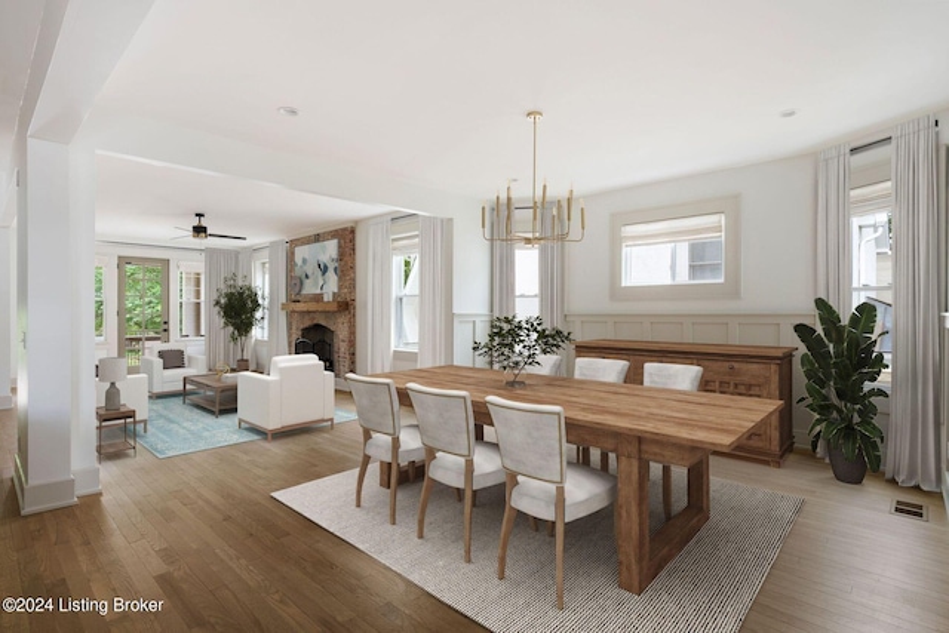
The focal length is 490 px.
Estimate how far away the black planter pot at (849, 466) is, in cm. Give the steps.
Endpoints: (830, 465), (867, 466)
True size ≈ 27.2 cm
Size in the image = sqrt((867 - 830)^2 + (466 - 465)^2) = 37 px
Depth = focal length * true size / size in the image = 490 * 27.2 / 37 = 360.2 cm
